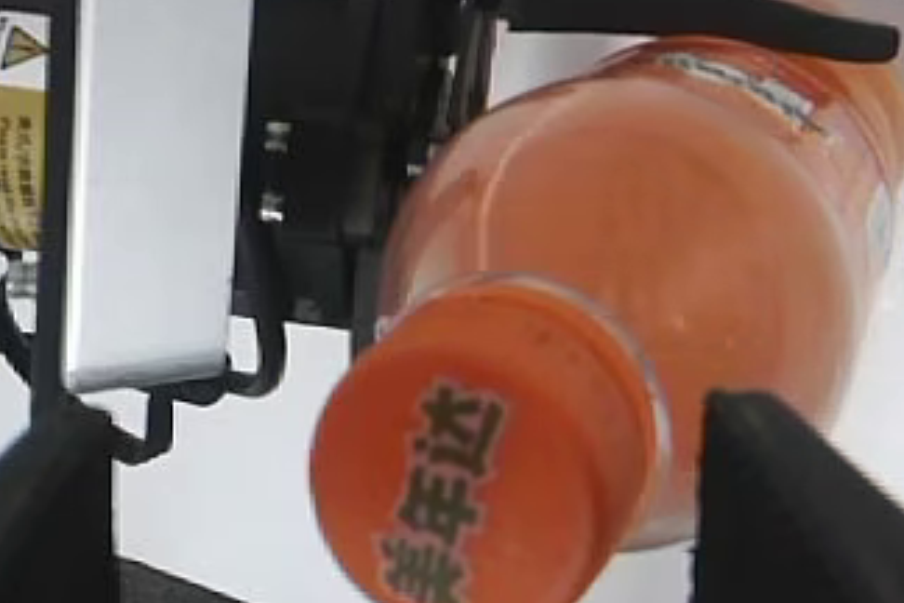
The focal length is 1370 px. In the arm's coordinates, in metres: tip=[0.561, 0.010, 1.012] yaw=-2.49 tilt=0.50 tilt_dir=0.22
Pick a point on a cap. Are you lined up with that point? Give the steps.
Cap: at (486, 453)
Spot straight below the gripper: (452, 469)
Gap right in the image ≈ 0.004 m
Gap up in the image ≈ 0.002 m
Image right, in the arm's axes = (cos(yaw), sin(yaw)) = (cos(-2.49), sin(-2.49)) = (-0.795, -0.606)
Image up, in the arm's axes = (-sin(yaw), cos(yaw)) = (0.606, -0.795)
Move = gap right × image right + gap up × image up = 0.004 × (-0.795, -0.606) + 0.002 × (0.606, -0.795) = (-0.002, -0.004) m
Target = tip + move = (0.561, 0.010) + (-0.002, -0.004) = (0.559, 0.006) m
Distance to move = √((-0.002)² + (-0.004)²) = 0.004 m
Lined up (within 0.02 m)? 0.004 < 0.02, so yes
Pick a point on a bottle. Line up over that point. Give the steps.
Bottle: at (659, 230)
Spot straight below the gripper: (452, 469)
Gap right in the image ≈ 0.009 m
Gap up in the image ≈ 0.015 m
Image right, in the arm's axes = (cos(yaw), sin(yaw)) = (cos(-2.49), sin(-2.49)) = (-0.795, -0.606)
Image up, in the arm's axes = (-sin(yaw), cos(yaw)) = (0.606, -0.795)
Move = gap right × image right + gap up × image up = 0.009 × (-0.795, -0.606) + 0.015 × (0.606, -0.795) = (0.002, -0.017) m
Target = tip + move = (0.561, 0.010) + (0.002, -0.017) = (0.563, -0.007) m
Distance to move = √(0.002² + (-0.017)²) = 0.017 m
Lined up to begin with (within 0.02 m)? 0.017 < 0.02, so yes
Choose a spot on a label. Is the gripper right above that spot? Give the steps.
Label: at (9, 87)
Spot straight below the gripper: (452, 469)
Gap right in the image ≈ -0.122 m
Gap up in the image ≈ 0.019 m
Image right, in the arm's axes = (cos(yaw), sin(yaw)) = (cos(-2.49), sin(-2.49)) = (-0.795, -0.606)
Image up, in the arm's axes = (-sin(yaw), cos(yaw)) = (0.606, -0.795)
Move = gap right × image right + gap up × image up = -0.122 × (-0.795, -0.606) + 0.019 × (0.606, -0.795) = (0.109, 0.059) m
Target = tip + move = (0.561, 0.010) + (0.109, 0.059) = (0.670, 0.069) m
Distance to move = √(0.109² + 0.059²) = 0.124 m
Lined up (within 0.02 m)? 0.124 ≥ 0.02, so no
